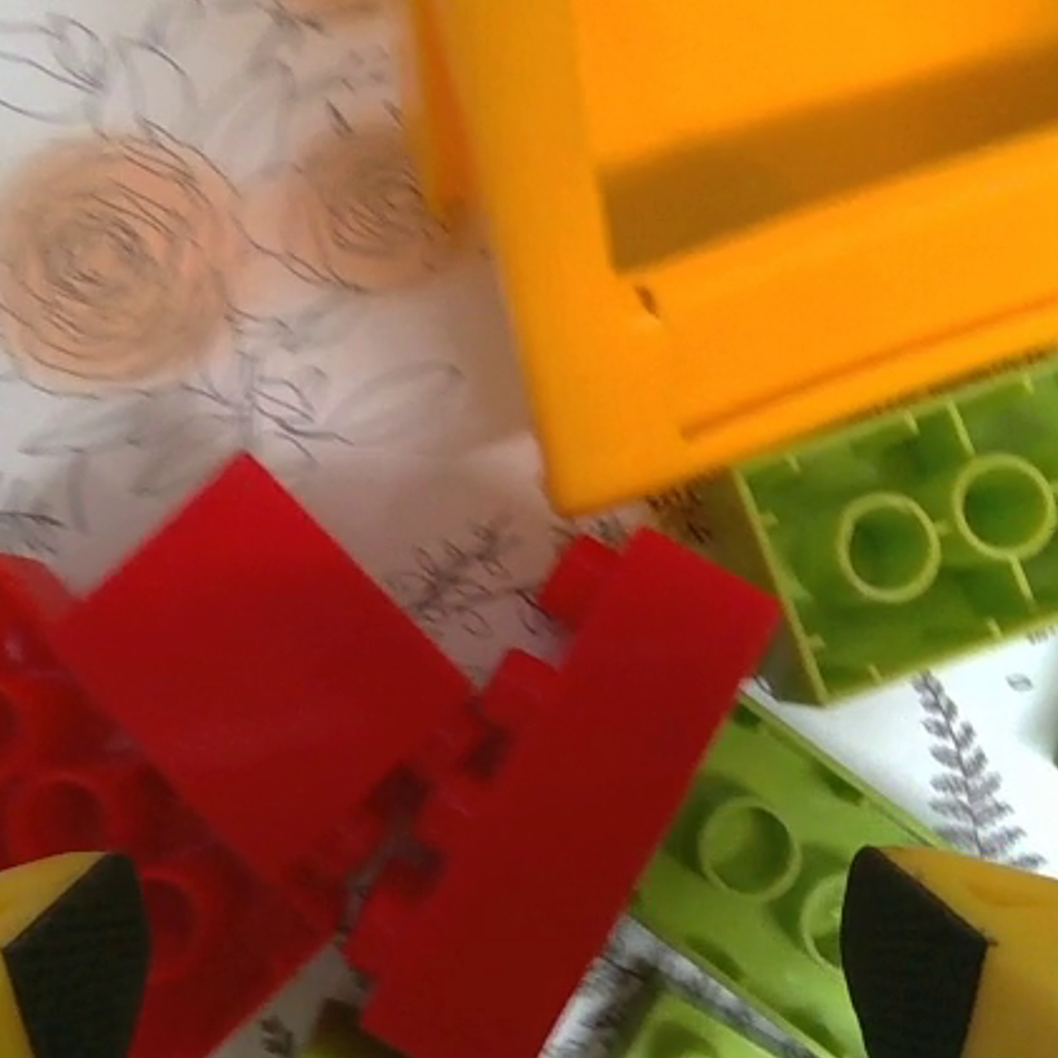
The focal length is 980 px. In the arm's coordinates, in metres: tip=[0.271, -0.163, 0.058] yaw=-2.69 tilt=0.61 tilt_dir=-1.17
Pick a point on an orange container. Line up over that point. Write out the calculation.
Orange container: pixel (797, 177)
Where the gripper would land: (487, 867)
Gap right in the image ≈ 0.050 m
Gap up in the image ≈ 0.095 m
Image right, in the arm's axes = (cos(yaw), sin(yaw)) = (cos(-2.69), sin(-2.69)) = (-0.900, -0.436)
Image up, in the arm's axes = (-sin(yaw), cos(yaw)) = (0.436, -0.900)
Move = gap right × image right + gap up × image up = 0.050 × (-0.900, -0.436) + 0.095 × (0.436, -0.900) = (-0.004, -0.107) m
Target = tip + move = (0.271, -0.163) + (-0.004, -0.107) = (0.267, -0.270) m
Length of the move = √((-0.004)² + (-0.107)²) = 0.107 m
Already lined up (within 0.02 m)? 0.107 ≥ 0.02, so no
